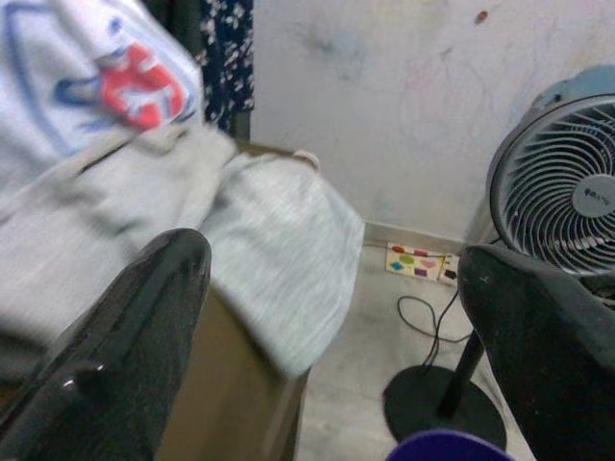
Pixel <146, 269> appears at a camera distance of 7 centimeters.
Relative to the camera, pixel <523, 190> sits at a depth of 58 centimeters.
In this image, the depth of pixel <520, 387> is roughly 8 centimeters.
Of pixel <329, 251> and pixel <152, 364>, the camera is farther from pixel <329, 251>.
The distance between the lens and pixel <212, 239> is 25 centimeters.
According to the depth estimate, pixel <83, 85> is 27 centimeters from the camera.
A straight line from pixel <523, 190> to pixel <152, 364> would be 62 centimeters long.
